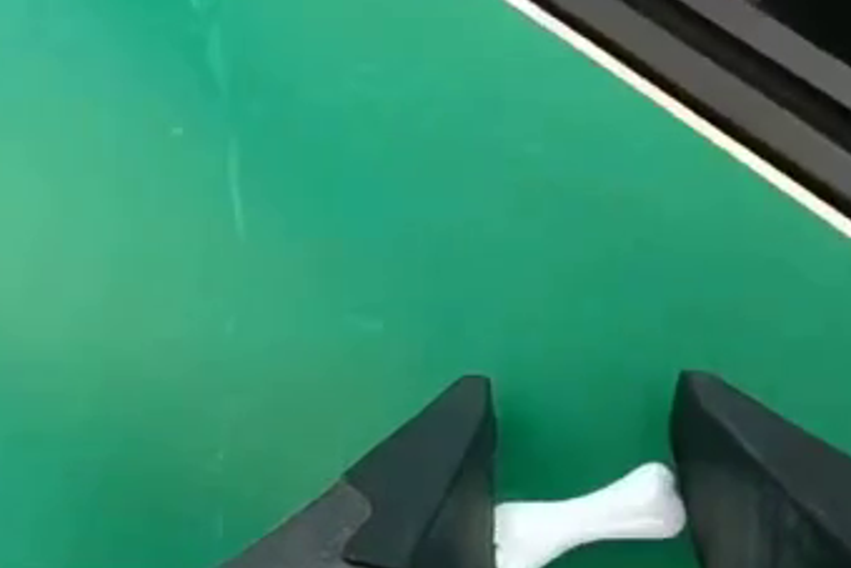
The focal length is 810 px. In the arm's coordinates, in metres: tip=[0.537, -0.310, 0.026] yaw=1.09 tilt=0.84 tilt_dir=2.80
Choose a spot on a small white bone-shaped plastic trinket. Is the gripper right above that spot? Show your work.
Small white bone-shaped plastic trinket: pixel (591, 526)
Spot straight below the gripper: (587, 426)
Offset right in the picture ≈ 0.001 m
Offset up in the picture ≈ -0.014 m
Picture right, in the arm's axes = (cos(yaw), sin(yaw)) = (cos(1.09), sin(1.09)) = (0.462, 0.887)
Picture up, in the arm's axes = (-sin(yaw), cos(yaw)) = (-0.887, 0.462)
Move = offset right × picture right + offset up × picture up = 0.001 × (0.462, 0.887) + (-0.014) × (-0.887, 0.462) = (0.013, -0.006) m
Goal = tip + move = (0.537, -0.310) + (0.013, -0.006) = (0.550, -0.316) m
Length of the move = √(0.013² + (-0.006)²) = 0.014 m
Lined up (within 0.02 m)? 0.014 < 0.02, so yes
